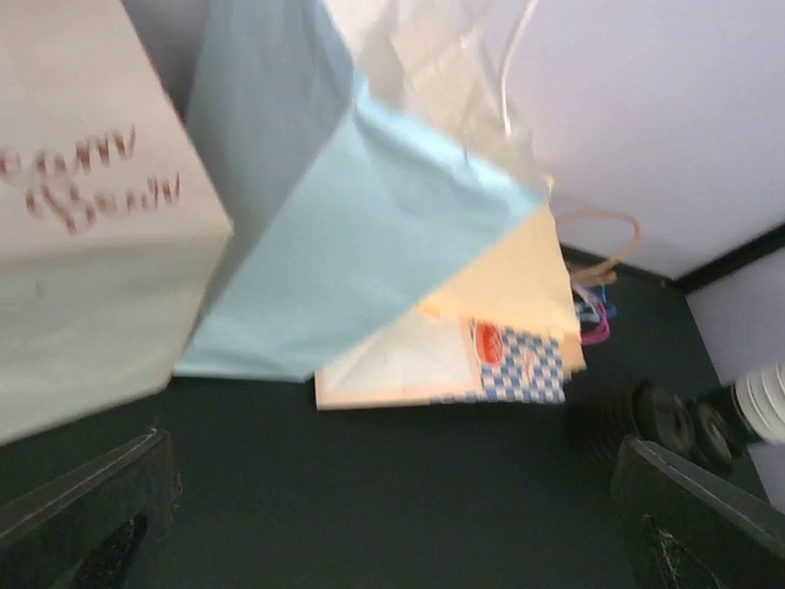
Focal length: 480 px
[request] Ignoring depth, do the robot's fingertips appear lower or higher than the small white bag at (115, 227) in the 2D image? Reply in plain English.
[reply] In the 2D image, the robot's fingertips appear lower than the small white bag at (115, 227).
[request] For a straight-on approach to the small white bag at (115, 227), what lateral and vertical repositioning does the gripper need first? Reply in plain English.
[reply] Before approaching the small white bag at (115, 227), the arm must first move 11.1cm to the left and 1.5cm up.
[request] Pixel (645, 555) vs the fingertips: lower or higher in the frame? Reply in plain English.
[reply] In the frame, pixel (645, 555) appears lower than the fingertips.
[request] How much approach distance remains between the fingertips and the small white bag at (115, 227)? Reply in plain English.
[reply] Depth-wise, along the approach, the small white bag at (115, 227) lies in front of the fingers by 10.6cm.
